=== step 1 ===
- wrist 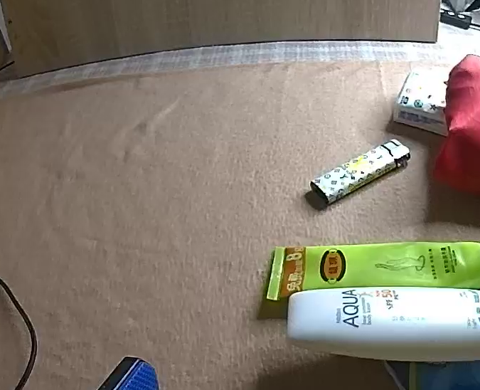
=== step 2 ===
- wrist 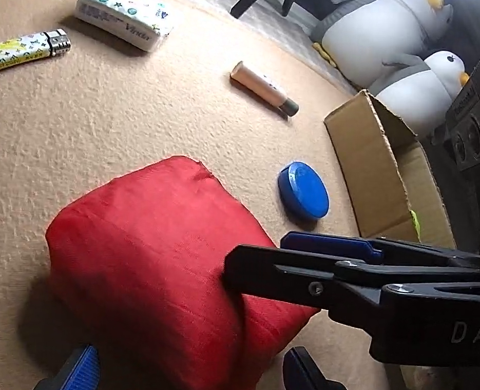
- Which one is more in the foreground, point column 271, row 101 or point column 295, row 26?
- Point column 271, row 101.
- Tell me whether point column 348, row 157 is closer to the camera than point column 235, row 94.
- No.
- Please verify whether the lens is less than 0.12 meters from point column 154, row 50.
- No.
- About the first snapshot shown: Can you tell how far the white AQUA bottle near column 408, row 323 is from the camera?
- 0.208 meters.
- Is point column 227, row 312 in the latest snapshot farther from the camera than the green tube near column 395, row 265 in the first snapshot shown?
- No.
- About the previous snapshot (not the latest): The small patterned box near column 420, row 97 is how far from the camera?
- 0.355 meters.
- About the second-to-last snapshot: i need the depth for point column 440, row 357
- 0.203 meters.
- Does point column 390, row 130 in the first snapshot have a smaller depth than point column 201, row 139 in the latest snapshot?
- No.
